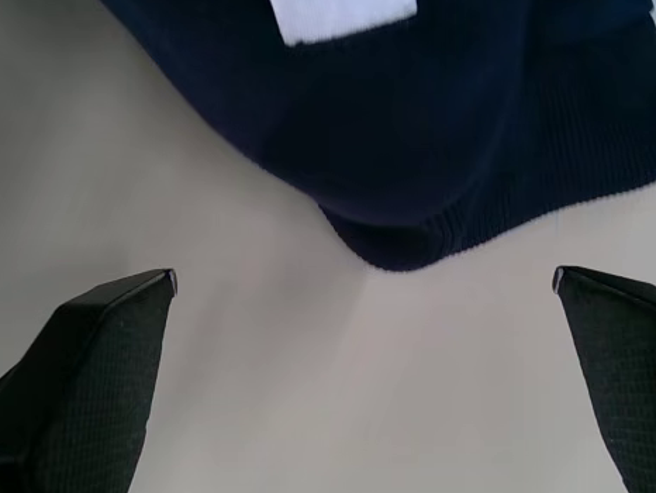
Query: Pick the nearer of the spot at pixel 332,310 and the spot at pixel 655,478.
Result: the spot at pixel 655,478
Query: How far does the spot at pixel 3,400 lie from the point of view of this shot? Measure in centimetres.
Result: 6.0 cm.
Query: Depth estimate for the spot at pixel 268,447, please. Measure in centimetres.
Result: Somewhere near 13.1 cm.
Query: the depth at the spot at pixel 245,488? Measure in centimetres.
Result: About 12.7 cm.
